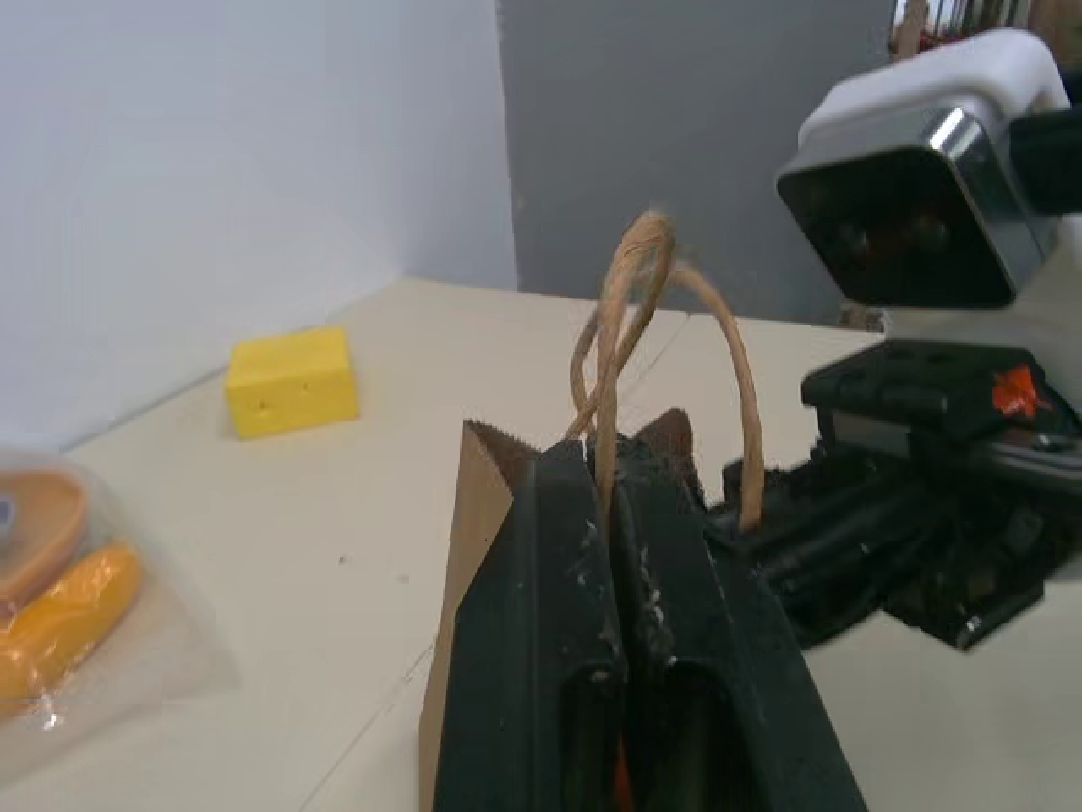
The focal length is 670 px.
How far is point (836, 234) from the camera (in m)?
0.141
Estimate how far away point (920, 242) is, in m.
0.129
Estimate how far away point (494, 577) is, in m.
0.068
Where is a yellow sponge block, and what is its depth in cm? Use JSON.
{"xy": [267, 396], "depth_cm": 57.7}
